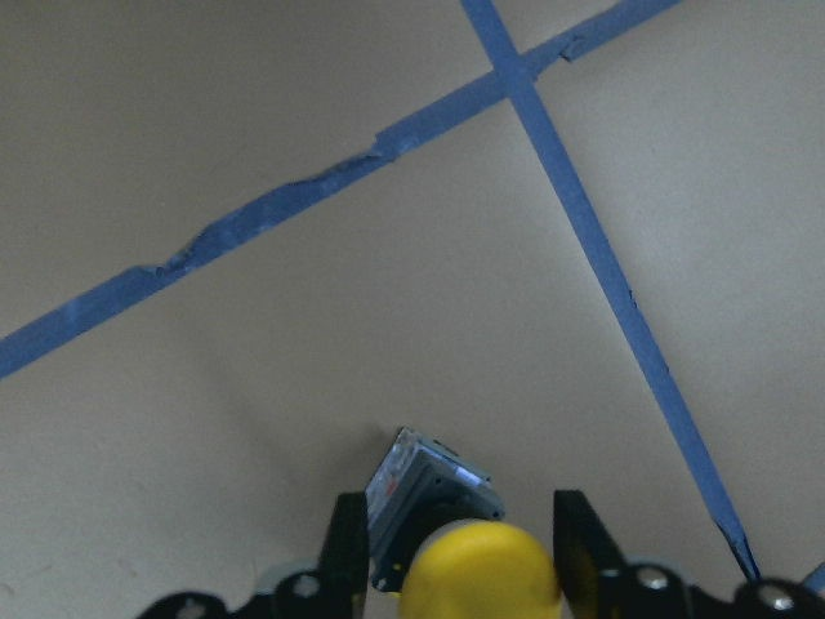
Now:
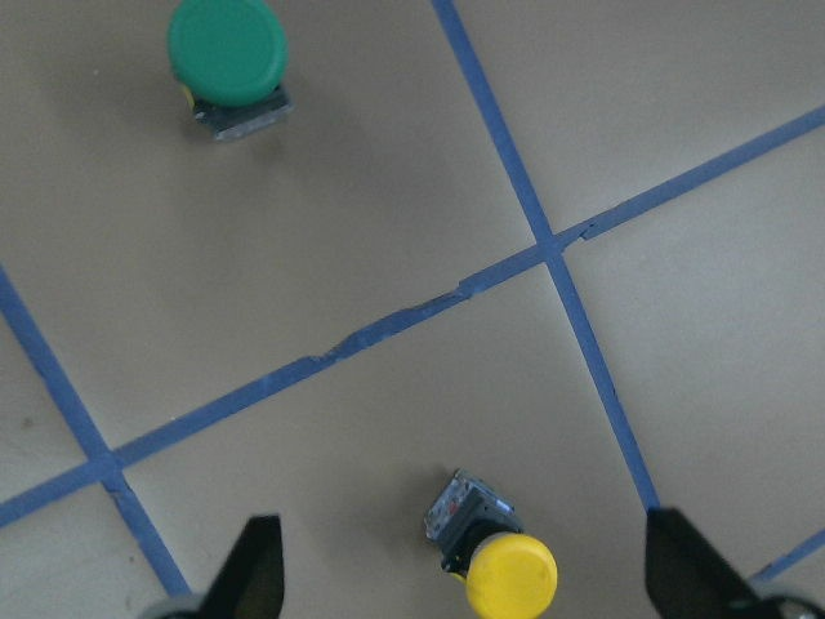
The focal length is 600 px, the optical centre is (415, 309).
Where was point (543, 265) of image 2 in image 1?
[506, 102]
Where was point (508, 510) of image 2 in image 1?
[479, 482]
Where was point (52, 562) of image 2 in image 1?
out of view
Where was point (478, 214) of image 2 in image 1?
[396, 24]
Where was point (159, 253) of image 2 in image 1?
out of view
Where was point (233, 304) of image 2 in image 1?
[2, 187]
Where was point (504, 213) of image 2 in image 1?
[437, 22]
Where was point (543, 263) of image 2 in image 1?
[506, 100]
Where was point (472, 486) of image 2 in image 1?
[419, 451]
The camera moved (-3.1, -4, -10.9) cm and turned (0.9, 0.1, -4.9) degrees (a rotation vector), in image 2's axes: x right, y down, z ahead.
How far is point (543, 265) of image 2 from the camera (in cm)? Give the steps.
Match in image 1: (506, 102)
Lens distortion: small
Without the rotation = (506, 102) rotated by (-0.9, -0.1, 4.9) degrees = (521, 121)
Parallax in y = 121 - 265 = -144 px
Pixels from centre = 121 - 309 = -188 px
Depth = (focal length * move down - pixels from centre * move ahead) / parallax = (600 * (-4) - (-188) * (-10.9)) / (-144) = (-2400 - 2049.2) / (-144) = -4449.2 / (-144) = 30.9 cm
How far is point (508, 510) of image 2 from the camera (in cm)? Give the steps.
Match in image 1: (479, 482)
Lens distortion: small
Without the rotation = (479, 482) rotated by (-0.9, -0.1, 4.9) degrees = (463, 497)
Parallax in x = 463 - 508 = -45 px
Pixels from centre = 463 - 415 = 48 px
Depth = (focal length * move right - pixels from centre * move ahead) / parallax = (600 * (-3.1) - 48 * (-10.9)) / (-45) = (-1860 - (-523.2)) / (-45) = -1336.8 / (-45) = 29.7 cm
